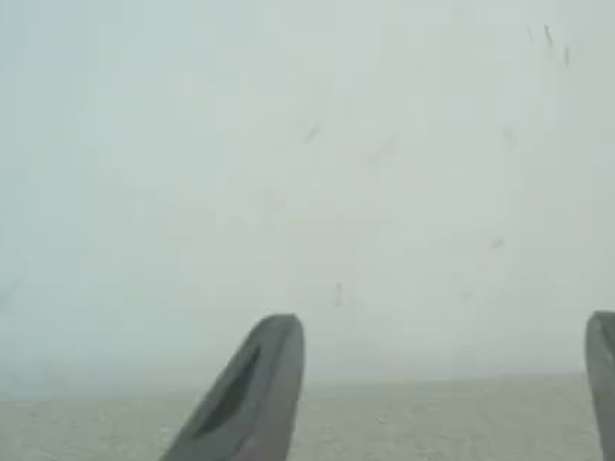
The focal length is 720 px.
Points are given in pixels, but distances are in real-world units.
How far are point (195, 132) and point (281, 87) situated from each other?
62 mm

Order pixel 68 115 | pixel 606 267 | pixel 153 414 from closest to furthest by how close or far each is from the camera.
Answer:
pixel 153 414
pixel 68 115
pixel 606 267

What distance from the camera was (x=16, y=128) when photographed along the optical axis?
1.603 ft

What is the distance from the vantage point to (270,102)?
490 millimetres

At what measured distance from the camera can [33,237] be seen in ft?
1.703

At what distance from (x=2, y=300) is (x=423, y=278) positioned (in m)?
0.290

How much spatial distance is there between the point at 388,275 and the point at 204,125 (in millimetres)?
173

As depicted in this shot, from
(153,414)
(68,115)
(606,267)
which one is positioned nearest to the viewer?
(153,414)

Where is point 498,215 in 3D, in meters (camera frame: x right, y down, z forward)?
(0.143, -0.011, 0.539)

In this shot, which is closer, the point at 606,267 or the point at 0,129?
the point at 0,129

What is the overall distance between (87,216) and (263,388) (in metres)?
0.449

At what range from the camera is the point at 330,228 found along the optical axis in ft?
1.749

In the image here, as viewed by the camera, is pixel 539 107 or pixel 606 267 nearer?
pixel 539 107

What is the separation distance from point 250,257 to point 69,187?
0.124 m

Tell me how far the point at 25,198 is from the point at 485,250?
12.49 inches

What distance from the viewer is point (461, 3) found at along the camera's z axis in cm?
47.0

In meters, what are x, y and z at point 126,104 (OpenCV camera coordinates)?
(-0.110, -0.078, 0.486)

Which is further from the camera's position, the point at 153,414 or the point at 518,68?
the point at 518,68

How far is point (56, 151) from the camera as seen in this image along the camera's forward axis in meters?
0.496

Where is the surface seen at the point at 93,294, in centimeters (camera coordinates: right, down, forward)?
(-14.4, 4.5, 54.1)

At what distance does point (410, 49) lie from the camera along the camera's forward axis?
48.1 cm

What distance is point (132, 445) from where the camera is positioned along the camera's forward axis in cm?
38.4

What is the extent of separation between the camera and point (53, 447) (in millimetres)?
383
